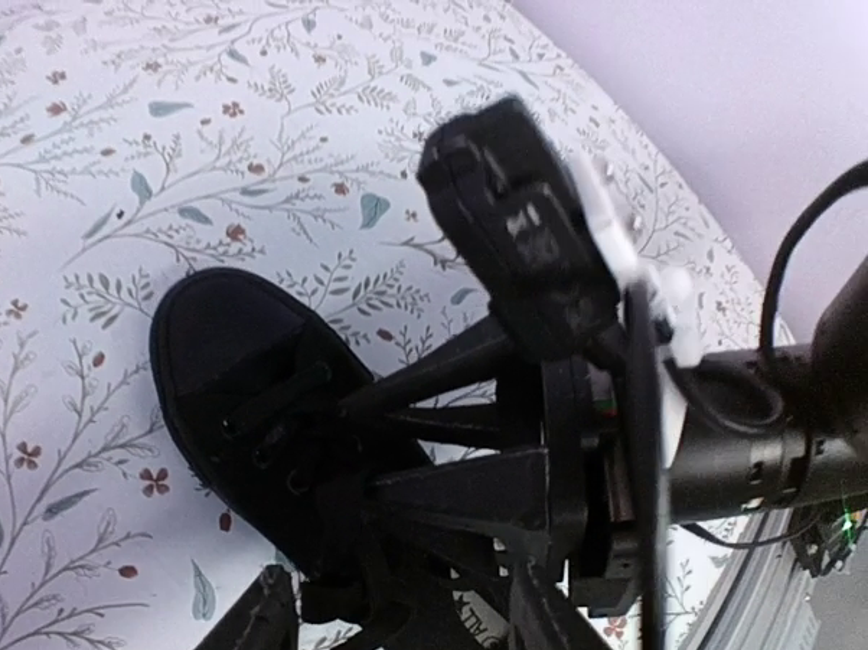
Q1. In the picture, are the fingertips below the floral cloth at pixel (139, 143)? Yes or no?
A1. Yes

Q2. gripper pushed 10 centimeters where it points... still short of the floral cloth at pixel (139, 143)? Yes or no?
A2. Yes

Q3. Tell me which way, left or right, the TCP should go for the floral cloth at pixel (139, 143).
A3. Left

